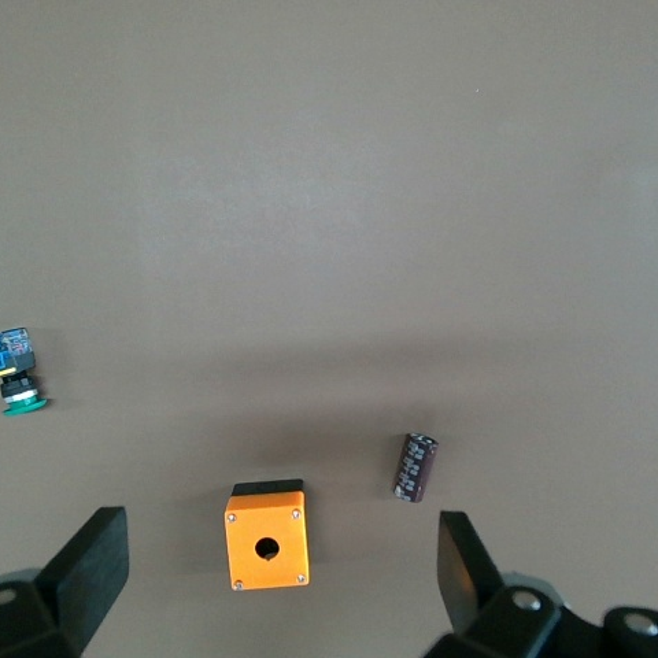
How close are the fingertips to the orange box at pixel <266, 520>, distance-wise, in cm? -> Approximately 34.2cm.
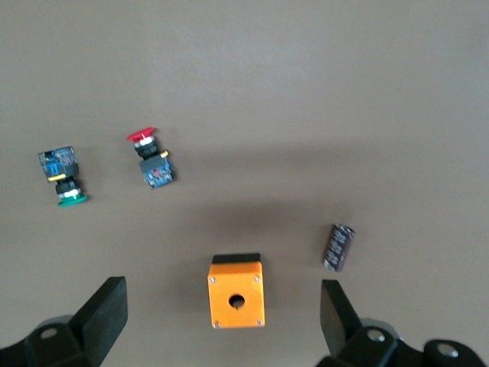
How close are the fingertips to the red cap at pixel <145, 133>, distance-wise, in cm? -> Approximately 31.8cm.
